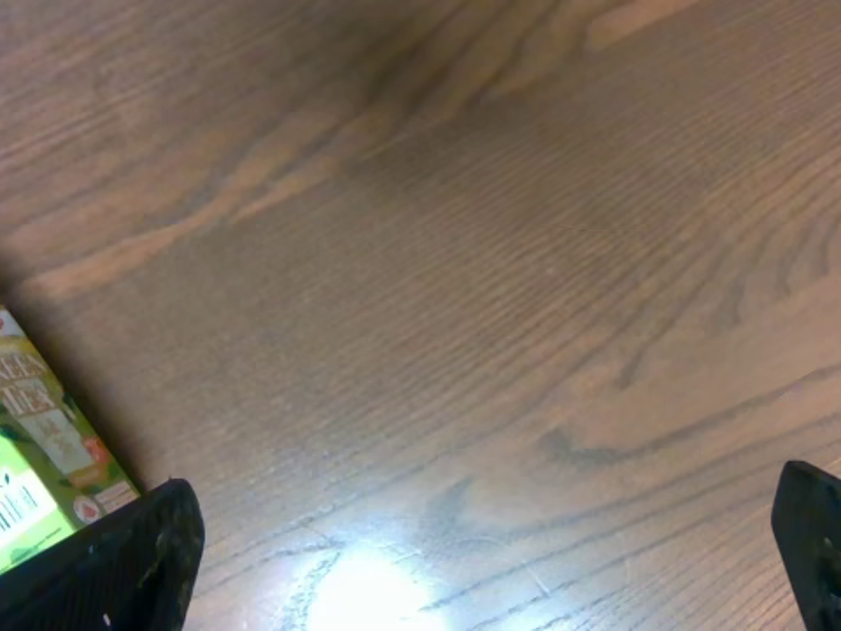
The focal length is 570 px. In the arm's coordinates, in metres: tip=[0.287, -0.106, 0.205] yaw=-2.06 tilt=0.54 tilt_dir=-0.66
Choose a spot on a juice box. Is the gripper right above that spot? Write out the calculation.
Juice box: at (21, 475)
Going straight down, the gripper lands at: (437, 417)
Offset right in the image ≈ -0.175 m
Offset up in the image ≈ -0.020 m
Image right, in the arm's axes = (cos(yaw), sin(yaw)) = (cos(-2.06), sin(-2.06)) = (-0.470, -0.883)
Image up, in the arm's axes = (-sin(yaw), cos(yaw)) = (0.883, -0.470)
Move = offset right × image right + offset up × image up = -0.175 × (-0.470, -0.883) + (-0.020) × (0.883, -0.470) = (0.065, 0.164) m
New position = tip + move = (0.287, -0.106) + (0.065, 0.164) = (0.352, 0.058) m
Length of the move = √(0.065² + 0.164²) = 0.176 m
Lined up (within 0.02 m)? 0.176 ≥ 0.02, so no
